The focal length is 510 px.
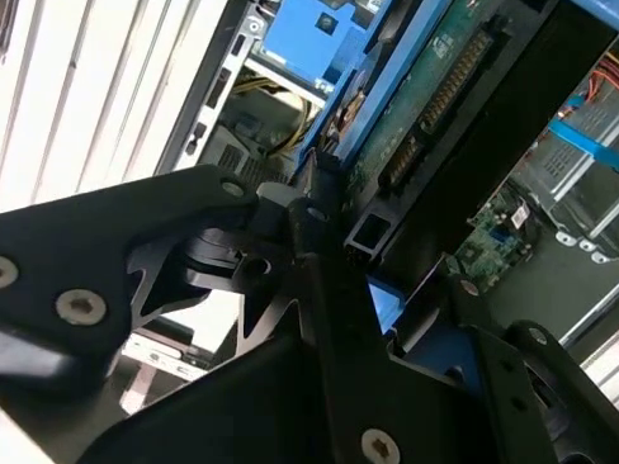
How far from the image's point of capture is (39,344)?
0.063m

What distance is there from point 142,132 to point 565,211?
395 millimetres

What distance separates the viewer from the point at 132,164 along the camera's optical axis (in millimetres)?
525

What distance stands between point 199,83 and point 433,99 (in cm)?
22.1

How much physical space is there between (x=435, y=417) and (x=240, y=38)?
0.263 m

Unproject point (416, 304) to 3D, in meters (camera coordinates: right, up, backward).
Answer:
(0.027, -0.018, -0.126)

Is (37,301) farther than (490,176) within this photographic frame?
No

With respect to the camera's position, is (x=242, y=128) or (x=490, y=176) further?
(x=242, y=128)

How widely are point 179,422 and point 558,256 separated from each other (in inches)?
18.80

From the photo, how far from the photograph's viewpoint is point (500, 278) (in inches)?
21.37

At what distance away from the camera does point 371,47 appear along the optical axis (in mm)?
191

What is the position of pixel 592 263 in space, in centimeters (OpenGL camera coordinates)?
(24.0, -2.6, -41.3)

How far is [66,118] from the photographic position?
1.651ft

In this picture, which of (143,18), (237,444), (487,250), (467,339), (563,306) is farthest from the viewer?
(487,250)

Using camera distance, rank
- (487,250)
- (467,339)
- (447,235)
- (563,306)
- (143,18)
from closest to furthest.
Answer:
(467,339)
(447,235)
(563,306)
(143,18)
(487,250)

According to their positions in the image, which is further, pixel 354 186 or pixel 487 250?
pixel 487 250

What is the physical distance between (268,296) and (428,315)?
39 mm

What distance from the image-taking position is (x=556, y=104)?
10.1 cm

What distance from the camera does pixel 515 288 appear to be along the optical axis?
0.510 meters

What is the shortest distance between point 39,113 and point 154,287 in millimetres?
481

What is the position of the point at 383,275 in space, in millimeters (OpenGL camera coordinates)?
(19, -11, -126)

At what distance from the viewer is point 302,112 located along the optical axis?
47.4 centimetres

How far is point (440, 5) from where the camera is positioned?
0.130m
